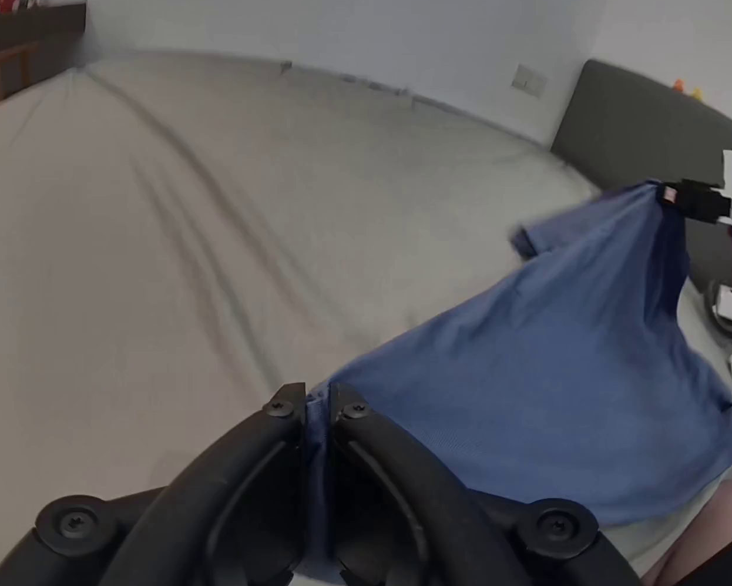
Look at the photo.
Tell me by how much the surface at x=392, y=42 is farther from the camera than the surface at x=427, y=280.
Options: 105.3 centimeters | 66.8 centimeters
66.8 centimeters
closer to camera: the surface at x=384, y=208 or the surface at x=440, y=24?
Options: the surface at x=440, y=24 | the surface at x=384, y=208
the surface at x=384, y=208
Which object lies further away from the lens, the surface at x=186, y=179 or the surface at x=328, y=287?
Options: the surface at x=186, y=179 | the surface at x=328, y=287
the surface at x=186, y=179
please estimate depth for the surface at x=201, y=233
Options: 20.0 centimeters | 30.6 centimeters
30.6 centimeters
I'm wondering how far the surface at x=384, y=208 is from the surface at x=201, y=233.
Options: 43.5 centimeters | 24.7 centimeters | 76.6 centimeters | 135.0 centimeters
24.7 centimeters
